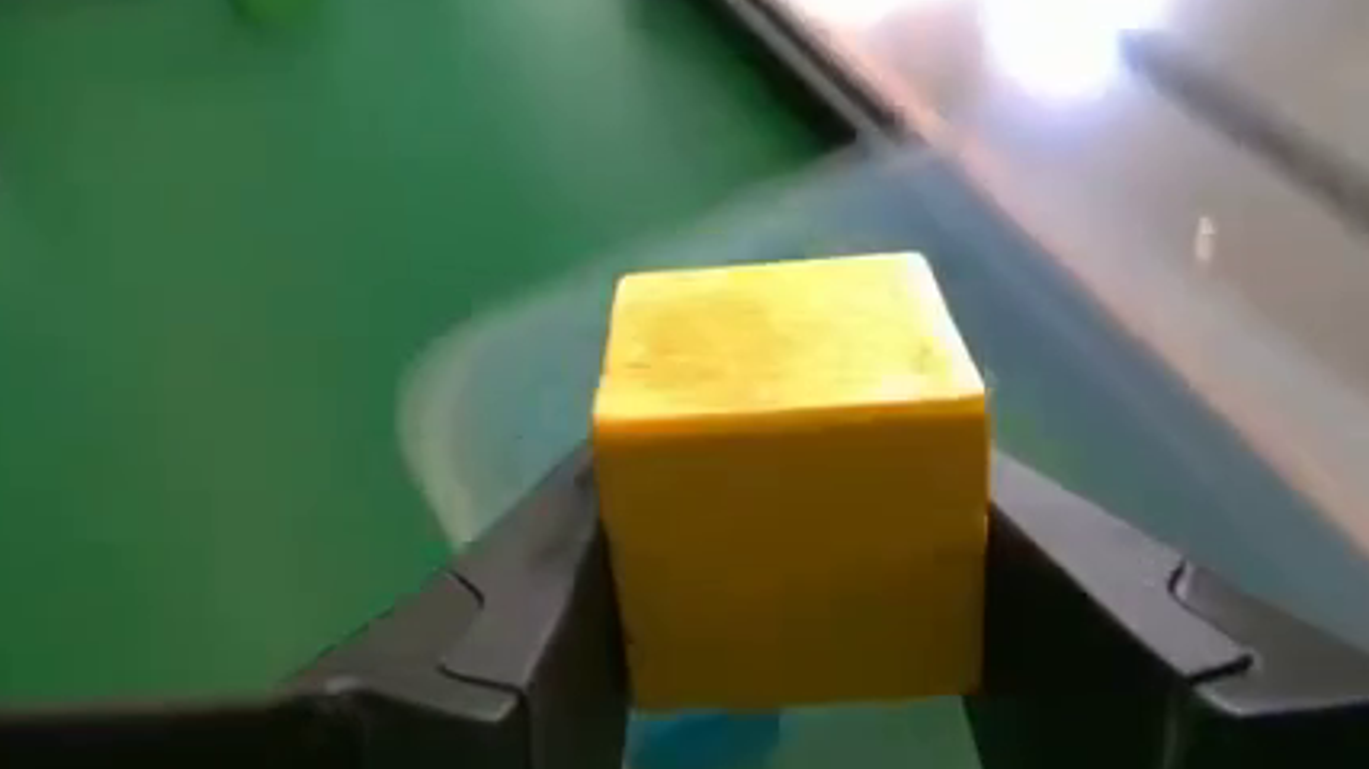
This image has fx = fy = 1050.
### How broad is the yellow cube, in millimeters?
31

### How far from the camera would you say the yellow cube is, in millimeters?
82

